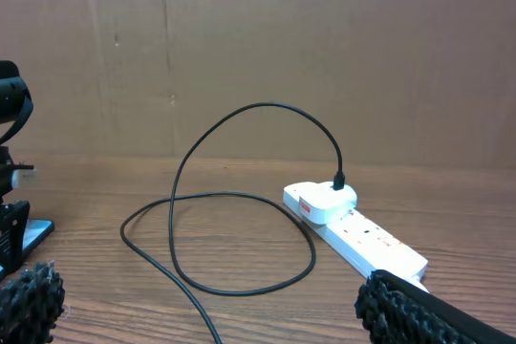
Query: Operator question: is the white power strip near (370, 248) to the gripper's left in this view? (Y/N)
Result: N
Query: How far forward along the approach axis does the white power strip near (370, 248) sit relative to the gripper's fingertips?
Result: approx. 0.204 m
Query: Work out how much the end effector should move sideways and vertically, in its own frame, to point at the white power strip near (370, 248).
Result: 0.167 m right, 0.149 m down
